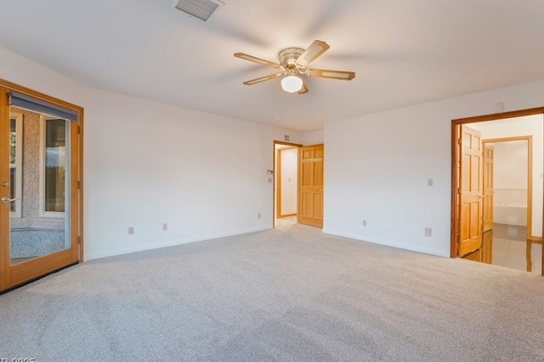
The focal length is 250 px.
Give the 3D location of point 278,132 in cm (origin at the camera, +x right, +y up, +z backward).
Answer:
(15, 117, -603)

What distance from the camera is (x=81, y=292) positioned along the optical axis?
2517 mm

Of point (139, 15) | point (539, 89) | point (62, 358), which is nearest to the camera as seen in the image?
point (62, 358)

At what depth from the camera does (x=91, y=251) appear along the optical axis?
3.55 meters

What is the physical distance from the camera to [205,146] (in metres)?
4.75

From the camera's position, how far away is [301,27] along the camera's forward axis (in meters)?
2.07

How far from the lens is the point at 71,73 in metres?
3.07

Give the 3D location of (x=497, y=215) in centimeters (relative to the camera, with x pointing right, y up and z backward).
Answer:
(628, -98, -697)

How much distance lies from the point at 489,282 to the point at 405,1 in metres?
3.10

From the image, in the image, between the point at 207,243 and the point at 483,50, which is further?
the point at 207,243

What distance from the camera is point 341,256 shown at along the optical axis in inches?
149

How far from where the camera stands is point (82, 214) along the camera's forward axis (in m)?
3.45

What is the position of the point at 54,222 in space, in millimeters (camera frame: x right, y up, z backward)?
(-2854, -538, -3228)

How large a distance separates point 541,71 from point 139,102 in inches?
211

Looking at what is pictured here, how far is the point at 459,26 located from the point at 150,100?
4.05m

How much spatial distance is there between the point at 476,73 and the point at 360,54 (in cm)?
158

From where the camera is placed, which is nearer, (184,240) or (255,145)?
(184,240)

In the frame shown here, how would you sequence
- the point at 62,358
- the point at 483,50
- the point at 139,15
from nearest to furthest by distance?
1. the point at 62,358
2. the point at 139,15
3. the point at 483,50

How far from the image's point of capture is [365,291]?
261 centimetres

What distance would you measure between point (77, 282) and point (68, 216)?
1.00 metres

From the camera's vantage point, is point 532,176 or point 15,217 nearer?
point 15,217

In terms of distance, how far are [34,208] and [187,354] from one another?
2.84 metres

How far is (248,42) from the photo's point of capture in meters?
2.31
